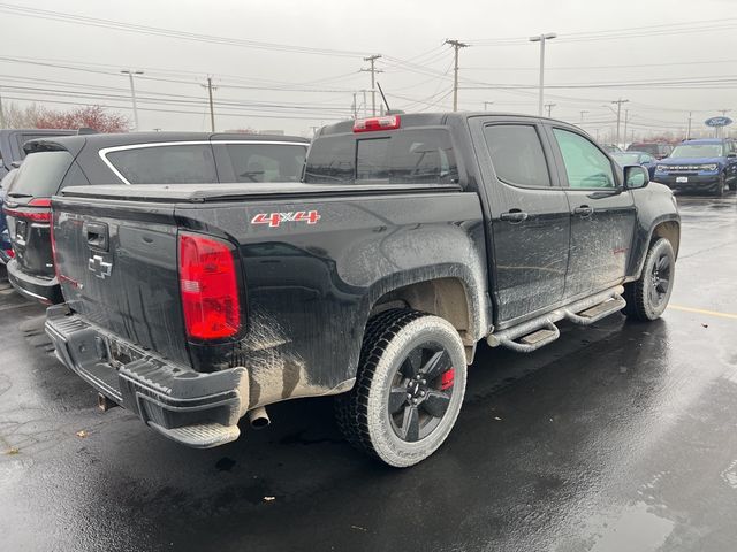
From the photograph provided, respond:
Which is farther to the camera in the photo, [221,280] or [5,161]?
[5,161]

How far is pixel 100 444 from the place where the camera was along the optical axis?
3471mm

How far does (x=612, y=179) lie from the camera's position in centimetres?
481

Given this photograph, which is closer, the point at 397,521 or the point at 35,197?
the point at 397,521

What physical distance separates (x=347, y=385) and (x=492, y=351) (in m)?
2.58

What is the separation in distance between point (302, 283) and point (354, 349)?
0.46 meters

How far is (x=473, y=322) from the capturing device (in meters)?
3.45

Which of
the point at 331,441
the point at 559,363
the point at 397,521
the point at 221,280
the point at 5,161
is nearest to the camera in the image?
the point at 221,280

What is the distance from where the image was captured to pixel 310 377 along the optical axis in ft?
8.61

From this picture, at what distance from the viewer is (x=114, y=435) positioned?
3.59 m

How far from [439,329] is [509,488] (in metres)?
0.90

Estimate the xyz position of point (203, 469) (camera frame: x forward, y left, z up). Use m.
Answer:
(3.17, 0.93, -1.09)

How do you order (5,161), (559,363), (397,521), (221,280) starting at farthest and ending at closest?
(5,161)
(559,363)
(397,521)
(221,280)

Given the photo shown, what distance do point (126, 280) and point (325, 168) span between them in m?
2.20

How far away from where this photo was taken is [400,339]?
294 cm

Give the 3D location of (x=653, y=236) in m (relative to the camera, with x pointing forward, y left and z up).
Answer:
(5.53, -2.79, 0.39)

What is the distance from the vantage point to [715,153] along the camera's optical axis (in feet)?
65.4

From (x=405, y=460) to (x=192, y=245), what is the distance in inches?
64.9

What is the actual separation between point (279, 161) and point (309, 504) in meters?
4.39

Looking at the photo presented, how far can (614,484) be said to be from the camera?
9.64 ft

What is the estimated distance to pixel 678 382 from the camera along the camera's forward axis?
4195 mm

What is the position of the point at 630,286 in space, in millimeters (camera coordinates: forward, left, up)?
(5520, -2558, -107)

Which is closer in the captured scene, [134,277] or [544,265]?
[134,277]
